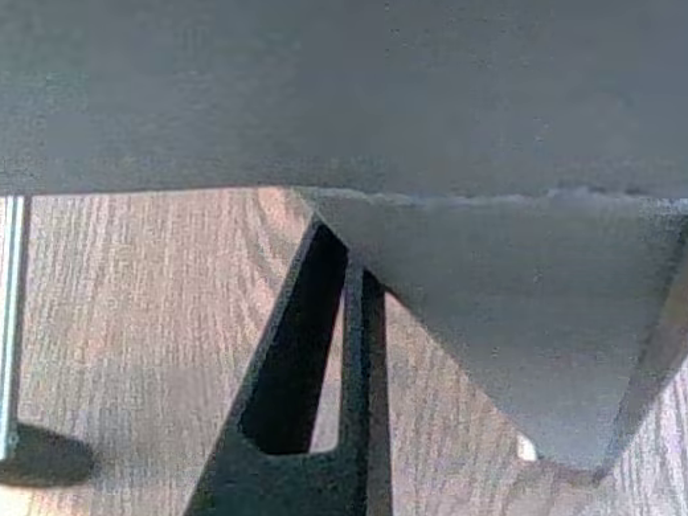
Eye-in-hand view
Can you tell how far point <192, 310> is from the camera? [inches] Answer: 25
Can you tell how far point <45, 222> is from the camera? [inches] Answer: 27
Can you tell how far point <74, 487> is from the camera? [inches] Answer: 25
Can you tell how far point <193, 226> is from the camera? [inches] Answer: 26
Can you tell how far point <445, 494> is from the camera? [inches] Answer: 22
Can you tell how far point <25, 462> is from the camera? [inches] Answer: 21
